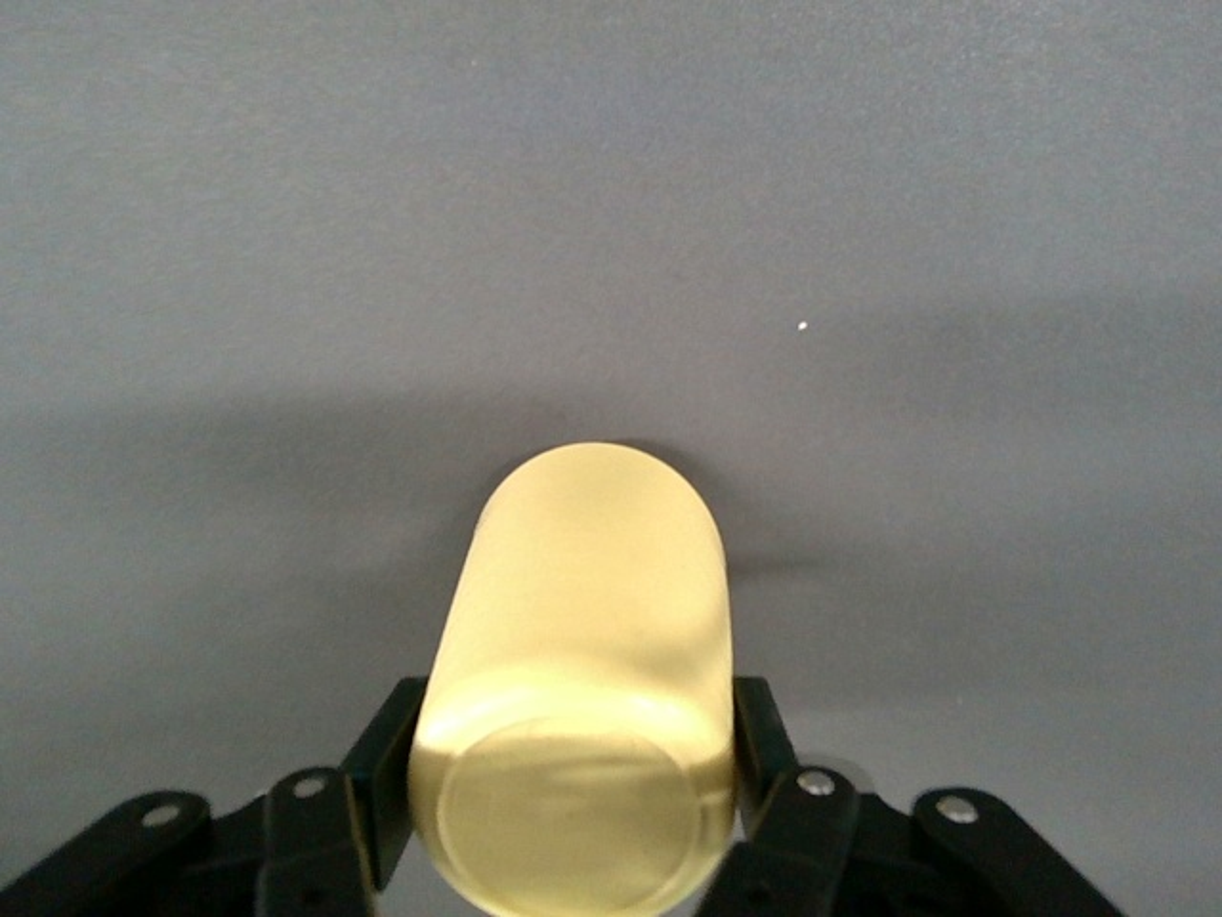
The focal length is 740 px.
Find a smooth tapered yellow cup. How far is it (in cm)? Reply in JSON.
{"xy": [569, 772], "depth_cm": 12.1}
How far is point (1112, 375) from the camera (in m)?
0.197
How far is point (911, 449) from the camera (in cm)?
20.4
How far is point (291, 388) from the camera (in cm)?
20.2
